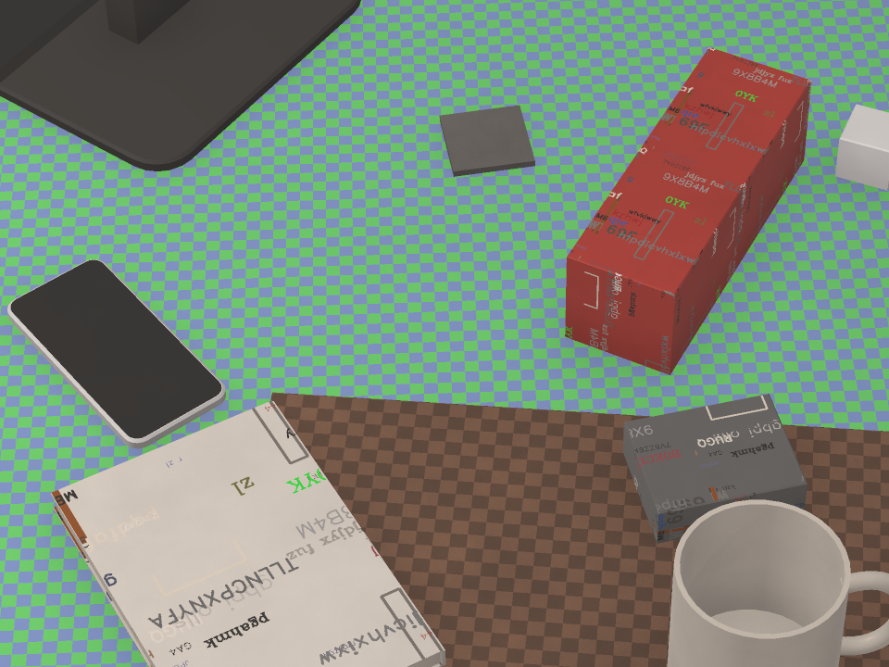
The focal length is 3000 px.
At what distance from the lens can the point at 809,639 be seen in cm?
151.8

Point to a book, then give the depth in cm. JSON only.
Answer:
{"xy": [241, 556], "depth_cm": 165.2}

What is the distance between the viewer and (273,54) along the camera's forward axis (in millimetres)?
1938

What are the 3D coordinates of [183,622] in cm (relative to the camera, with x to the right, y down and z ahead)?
(-14.1, 15.7, 162.1)

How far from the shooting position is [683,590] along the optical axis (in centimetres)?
152.9

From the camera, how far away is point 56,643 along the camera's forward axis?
64.28 inches

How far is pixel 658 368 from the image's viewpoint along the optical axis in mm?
1757

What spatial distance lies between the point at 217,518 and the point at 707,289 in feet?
1.069

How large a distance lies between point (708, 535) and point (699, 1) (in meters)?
0.522

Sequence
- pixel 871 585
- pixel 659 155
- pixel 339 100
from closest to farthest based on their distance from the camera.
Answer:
pixel 871 585
pixel 659 155
pixel 339 100

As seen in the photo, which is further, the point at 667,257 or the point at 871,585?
the point at 667,257

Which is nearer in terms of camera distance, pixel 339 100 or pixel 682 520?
pixel 682 520

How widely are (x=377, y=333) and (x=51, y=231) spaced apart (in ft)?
0.724

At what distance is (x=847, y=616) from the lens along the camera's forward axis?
1.634 metres

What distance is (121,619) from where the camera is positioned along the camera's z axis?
1.640m

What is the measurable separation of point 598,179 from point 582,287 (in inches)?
5.81

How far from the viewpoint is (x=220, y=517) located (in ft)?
5.481

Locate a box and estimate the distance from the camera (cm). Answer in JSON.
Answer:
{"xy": [710, 461], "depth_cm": 167.4}

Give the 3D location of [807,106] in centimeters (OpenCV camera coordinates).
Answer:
(22.2, -13.9, 183.7)
